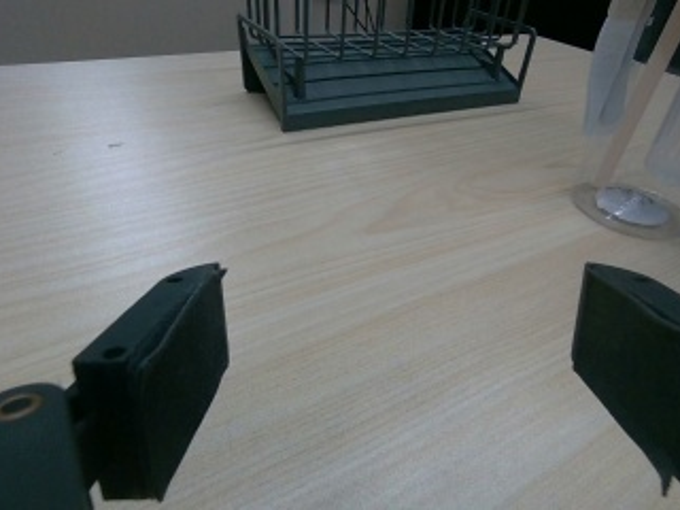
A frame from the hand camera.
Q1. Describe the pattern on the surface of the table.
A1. It has a fine, light wood-grain pattern of thin streaks.

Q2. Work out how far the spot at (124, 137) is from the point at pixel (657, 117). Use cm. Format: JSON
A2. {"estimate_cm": 31.6}

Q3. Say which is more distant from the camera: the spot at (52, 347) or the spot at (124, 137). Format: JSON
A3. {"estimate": "spot at (124, 137)"}

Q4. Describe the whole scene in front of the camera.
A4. The camera looks across a pale wooden surface, with two dark gripper jaws in the foreground. A dark wire rack on a tray-like base stands toward the back. On the right is an upright stand with a round base and translucent whitish pieces hanging beside it.

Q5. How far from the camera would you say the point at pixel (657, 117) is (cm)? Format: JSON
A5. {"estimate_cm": 22.7}

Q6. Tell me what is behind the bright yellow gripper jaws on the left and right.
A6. The jaws are dark, not yellow; a pale tabletop is behind them.

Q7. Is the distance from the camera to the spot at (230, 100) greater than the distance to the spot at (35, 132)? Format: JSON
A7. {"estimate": true}

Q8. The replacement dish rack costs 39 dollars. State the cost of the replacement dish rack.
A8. 39 dollars

